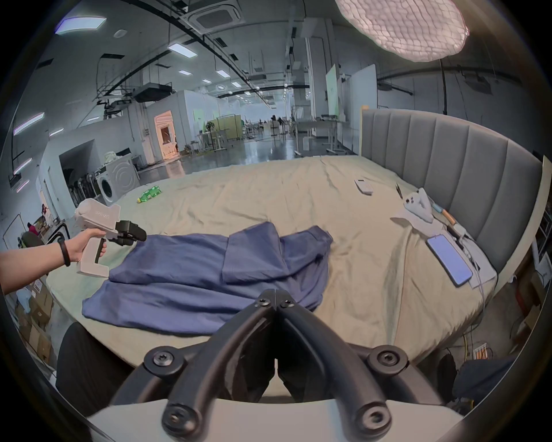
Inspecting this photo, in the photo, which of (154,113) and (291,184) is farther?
(154,113)

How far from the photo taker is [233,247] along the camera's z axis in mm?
354

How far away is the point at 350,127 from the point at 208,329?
4.055 meters

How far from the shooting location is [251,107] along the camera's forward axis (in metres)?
5.950

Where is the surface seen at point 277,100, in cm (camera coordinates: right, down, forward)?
(5.8, -519.8, 580.1)

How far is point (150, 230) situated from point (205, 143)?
21.541ft

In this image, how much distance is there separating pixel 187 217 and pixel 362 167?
2.899ft

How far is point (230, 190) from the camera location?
0.679 m

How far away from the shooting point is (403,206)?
1.506ft

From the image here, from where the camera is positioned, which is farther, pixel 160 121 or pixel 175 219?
pixel 160 121

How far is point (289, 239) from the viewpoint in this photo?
35.1 cm

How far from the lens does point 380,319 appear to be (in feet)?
0.649

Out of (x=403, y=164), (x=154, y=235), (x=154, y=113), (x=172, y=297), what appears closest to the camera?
(x=172, y=297)

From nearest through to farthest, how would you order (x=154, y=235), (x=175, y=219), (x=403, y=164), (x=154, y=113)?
(x=154, y=235), (x=175, y=219), (x=403, y=164), (x=154, y=113)

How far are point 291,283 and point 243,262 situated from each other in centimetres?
10.1

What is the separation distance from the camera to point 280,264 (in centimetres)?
29.0

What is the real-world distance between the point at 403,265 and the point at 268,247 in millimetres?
287

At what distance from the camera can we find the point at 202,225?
47.8 cm

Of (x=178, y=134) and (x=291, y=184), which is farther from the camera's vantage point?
(x=178, y=134)

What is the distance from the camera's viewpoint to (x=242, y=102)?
5.813 metres

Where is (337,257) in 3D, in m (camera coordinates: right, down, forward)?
(0.130, 0.077, 0.328)

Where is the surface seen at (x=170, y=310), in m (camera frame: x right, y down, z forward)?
(-0.197, 0.166, 0.234)

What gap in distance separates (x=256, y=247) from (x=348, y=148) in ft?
13.026
